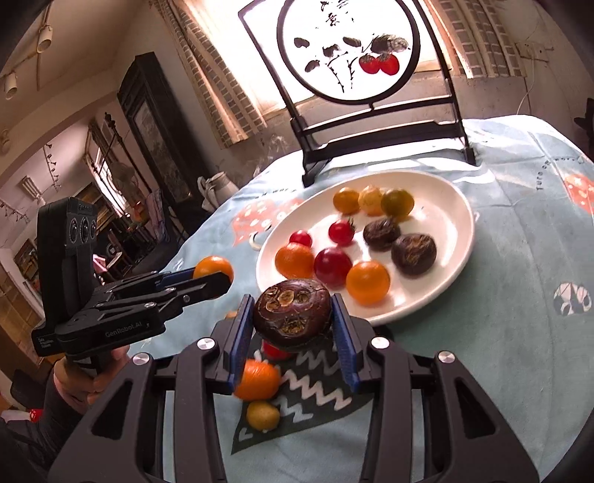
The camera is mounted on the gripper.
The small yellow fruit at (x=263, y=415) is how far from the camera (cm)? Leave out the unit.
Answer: 13.7
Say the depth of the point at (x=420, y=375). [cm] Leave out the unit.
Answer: 6.3
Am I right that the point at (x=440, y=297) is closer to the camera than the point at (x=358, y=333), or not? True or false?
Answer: false
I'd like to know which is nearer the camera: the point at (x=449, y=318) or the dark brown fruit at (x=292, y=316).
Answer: dark brown fruit at (x=292, y=316)
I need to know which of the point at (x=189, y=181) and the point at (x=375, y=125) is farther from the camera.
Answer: point at (x=189, y=181)
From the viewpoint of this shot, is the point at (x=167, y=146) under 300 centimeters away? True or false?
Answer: true
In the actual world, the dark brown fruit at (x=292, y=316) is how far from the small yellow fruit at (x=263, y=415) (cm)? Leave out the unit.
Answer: 10.6
